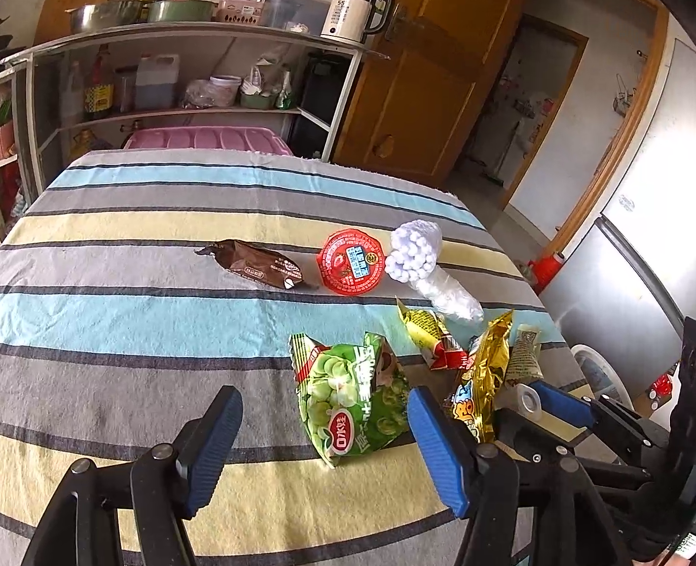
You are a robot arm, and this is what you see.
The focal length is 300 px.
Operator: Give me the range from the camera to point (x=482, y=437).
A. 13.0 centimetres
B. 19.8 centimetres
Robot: A
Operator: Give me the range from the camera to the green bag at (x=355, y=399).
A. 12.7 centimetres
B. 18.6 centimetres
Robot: A
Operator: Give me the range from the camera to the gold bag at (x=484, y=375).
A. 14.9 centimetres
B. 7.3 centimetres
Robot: A
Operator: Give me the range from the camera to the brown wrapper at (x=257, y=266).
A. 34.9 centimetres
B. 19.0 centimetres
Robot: B
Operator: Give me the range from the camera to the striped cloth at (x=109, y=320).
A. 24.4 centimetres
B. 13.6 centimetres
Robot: B
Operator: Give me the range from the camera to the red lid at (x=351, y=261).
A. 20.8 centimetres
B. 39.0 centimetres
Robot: A
